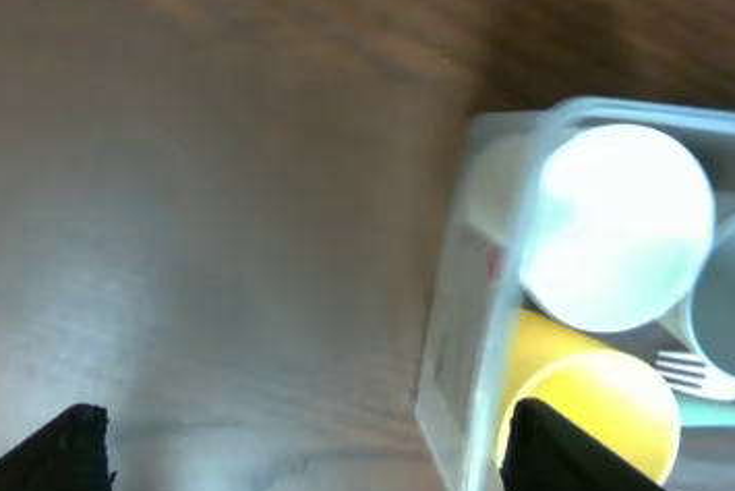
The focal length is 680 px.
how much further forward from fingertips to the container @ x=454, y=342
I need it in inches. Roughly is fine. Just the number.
6
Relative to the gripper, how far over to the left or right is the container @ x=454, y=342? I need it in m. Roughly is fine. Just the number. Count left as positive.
-0.07
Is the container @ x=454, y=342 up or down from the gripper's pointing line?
down
